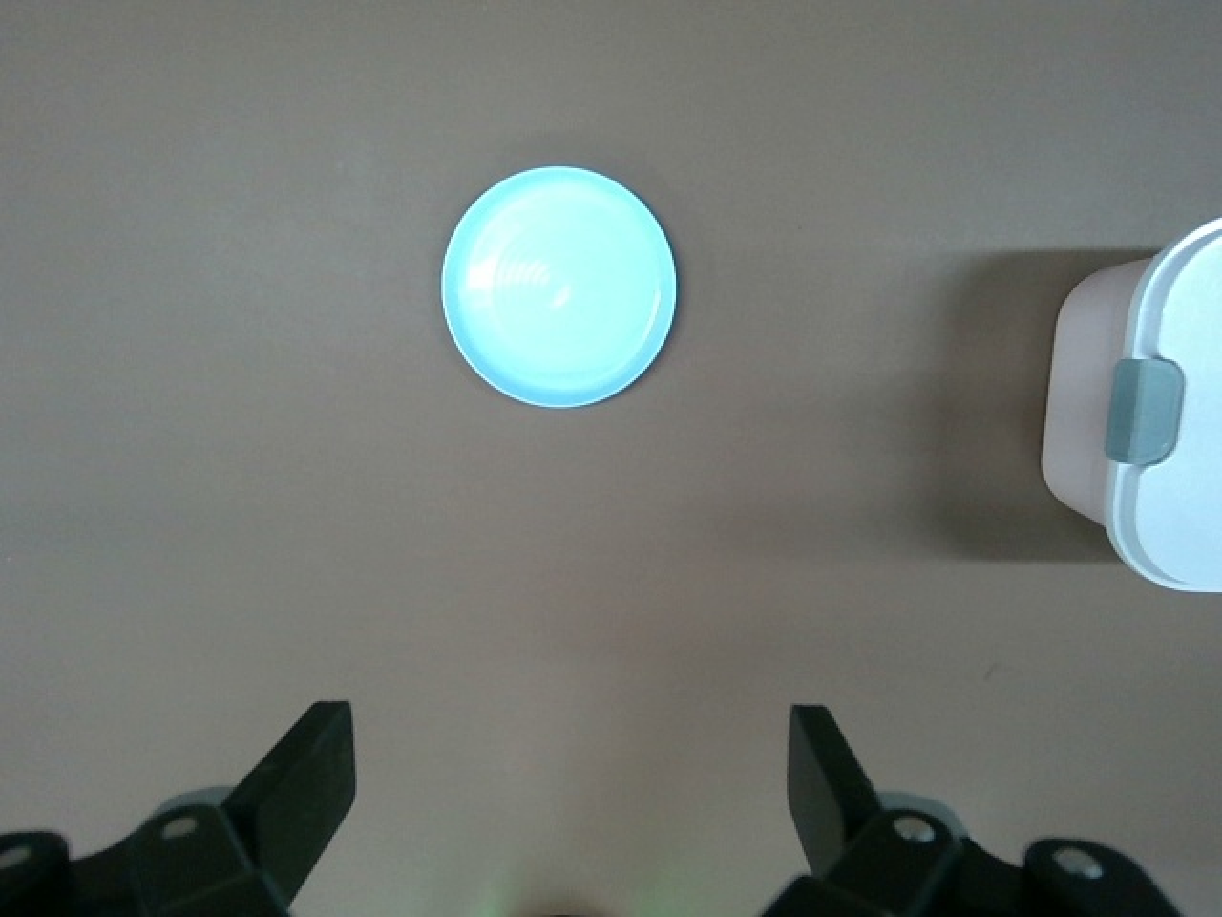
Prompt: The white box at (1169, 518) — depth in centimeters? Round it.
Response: roughly 47 centimetres

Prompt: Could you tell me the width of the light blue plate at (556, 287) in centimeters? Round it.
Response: roughly 19 centimetres

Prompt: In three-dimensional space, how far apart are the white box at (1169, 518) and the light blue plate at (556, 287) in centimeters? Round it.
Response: roughly 46 centimetres

